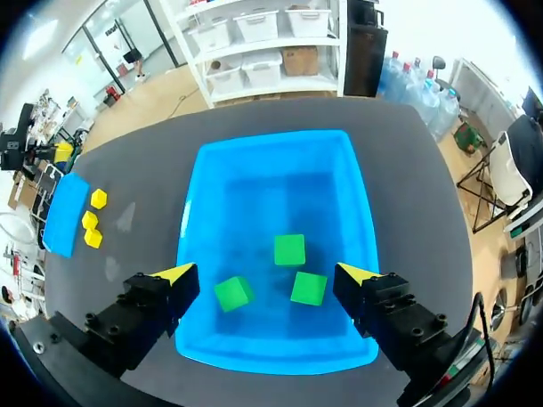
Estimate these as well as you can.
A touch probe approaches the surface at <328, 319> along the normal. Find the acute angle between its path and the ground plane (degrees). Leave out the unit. 88
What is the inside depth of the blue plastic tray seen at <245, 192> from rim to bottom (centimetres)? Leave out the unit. 6.5
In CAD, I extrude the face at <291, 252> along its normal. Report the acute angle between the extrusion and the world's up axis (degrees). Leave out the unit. 0
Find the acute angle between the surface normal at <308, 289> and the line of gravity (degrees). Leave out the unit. 2
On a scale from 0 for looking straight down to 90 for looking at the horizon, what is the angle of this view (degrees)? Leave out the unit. 26
